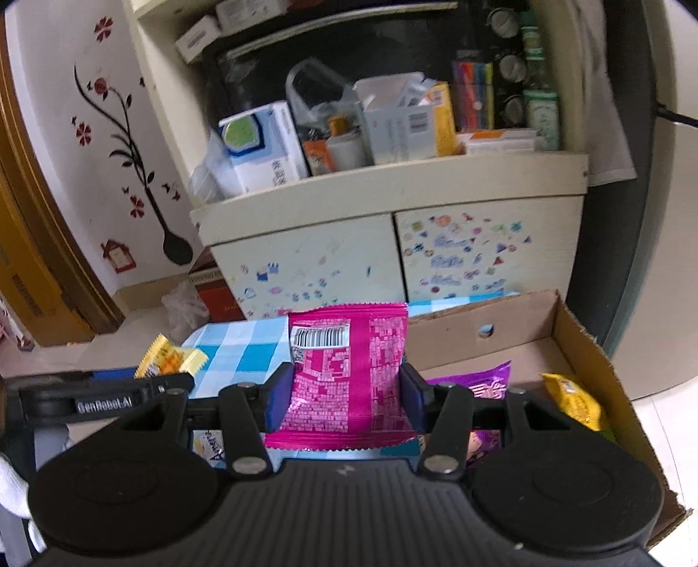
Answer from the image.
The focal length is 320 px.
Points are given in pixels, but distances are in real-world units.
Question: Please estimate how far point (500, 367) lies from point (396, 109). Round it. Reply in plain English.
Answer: Estimated: 28 cm.

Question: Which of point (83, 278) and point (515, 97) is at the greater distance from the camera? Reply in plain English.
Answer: Point (83, 278) is farther.

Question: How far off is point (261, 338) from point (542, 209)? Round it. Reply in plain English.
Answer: About 45 cm apart.

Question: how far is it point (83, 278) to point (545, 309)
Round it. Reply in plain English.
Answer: 148 cm

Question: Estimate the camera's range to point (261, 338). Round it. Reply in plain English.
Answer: It's about 49 cm away.

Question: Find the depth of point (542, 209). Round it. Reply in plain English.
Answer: Depth: 36 cm.

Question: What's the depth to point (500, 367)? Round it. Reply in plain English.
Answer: About 29 cm.

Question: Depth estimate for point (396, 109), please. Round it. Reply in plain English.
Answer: The depth is 30 cm.

